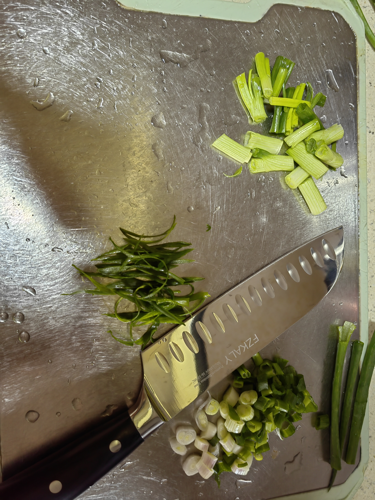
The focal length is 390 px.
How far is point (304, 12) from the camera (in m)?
0.299
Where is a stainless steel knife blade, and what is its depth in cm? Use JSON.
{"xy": [239, 324], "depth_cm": 27.4}
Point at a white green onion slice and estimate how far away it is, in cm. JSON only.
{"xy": [232, 149], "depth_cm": 28.6}
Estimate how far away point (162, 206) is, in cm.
28.3
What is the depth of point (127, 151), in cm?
27.7
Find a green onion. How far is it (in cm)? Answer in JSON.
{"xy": [336, 394], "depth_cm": 30.6}
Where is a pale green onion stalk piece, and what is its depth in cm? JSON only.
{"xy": [252, 96], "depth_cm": 28.5}
